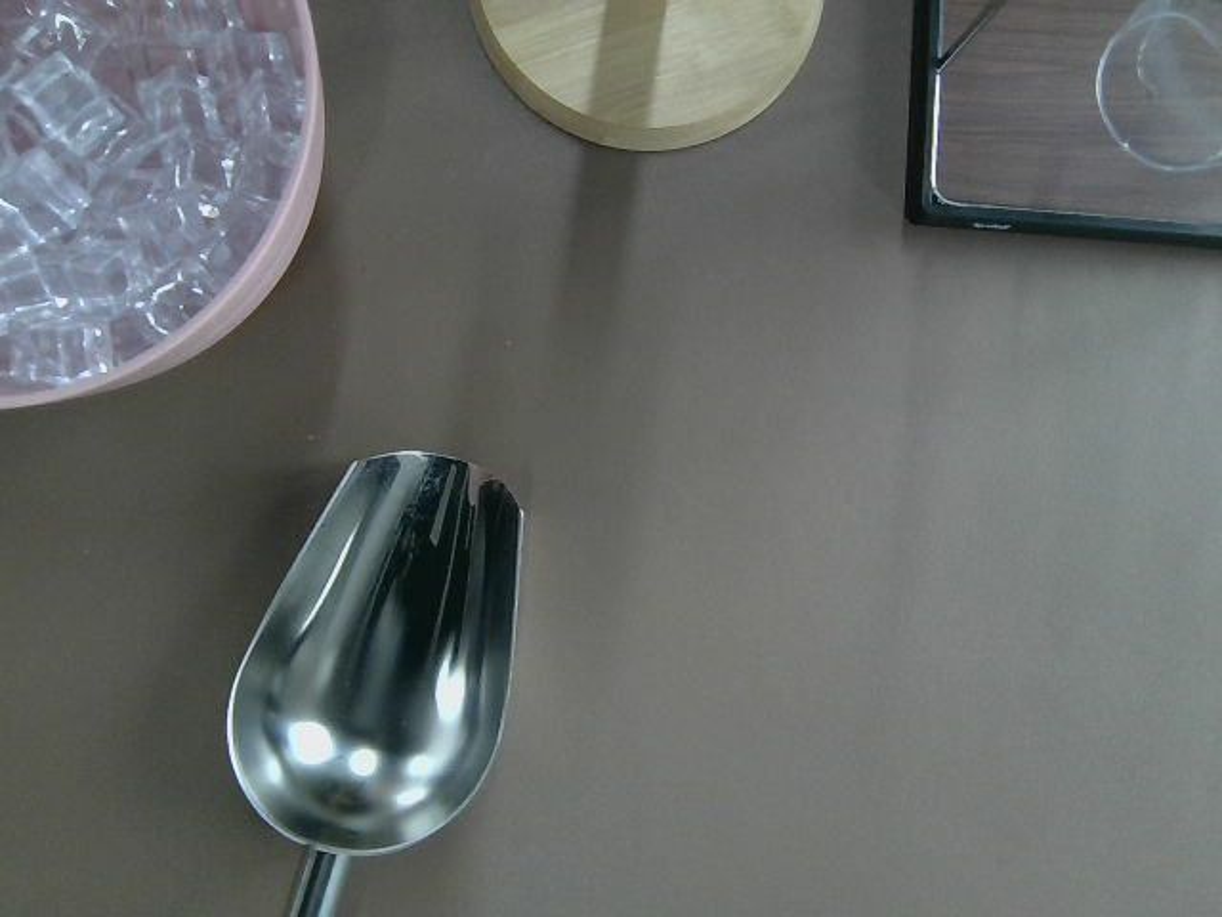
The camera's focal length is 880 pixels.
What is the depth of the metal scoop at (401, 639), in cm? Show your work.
Real size ≈ 14.8 cm
Edge pixels: (300, 843), (484, 474)
Size in the image = √((484 - 300)² + (843 - 474)²) = 412 px
Depth = focal length × real size / size in the image = 880 × 14.8 / 412 = 31.6 cm
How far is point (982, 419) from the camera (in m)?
0.372
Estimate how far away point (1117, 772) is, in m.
0.368
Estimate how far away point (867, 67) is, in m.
0.377
